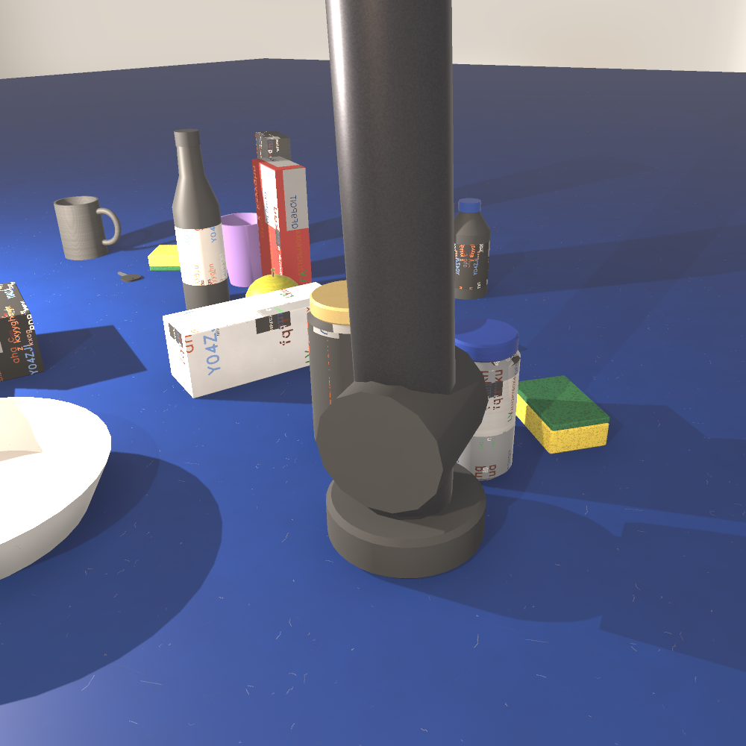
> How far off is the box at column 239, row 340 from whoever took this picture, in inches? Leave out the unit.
30.0
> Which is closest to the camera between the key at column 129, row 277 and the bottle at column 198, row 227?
bottle
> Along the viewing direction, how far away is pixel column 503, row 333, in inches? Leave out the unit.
22.7
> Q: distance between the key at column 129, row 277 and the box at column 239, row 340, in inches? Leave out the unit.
16.9
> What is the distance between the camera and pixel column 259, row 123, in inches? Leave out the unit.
104.4
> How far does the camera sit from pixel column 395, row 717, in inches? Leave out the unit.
16.2
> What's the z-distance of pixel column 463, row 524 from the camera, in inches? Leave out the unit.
20.1
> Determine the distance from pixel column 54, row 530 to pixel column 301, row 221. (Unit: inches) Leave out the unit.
20.4
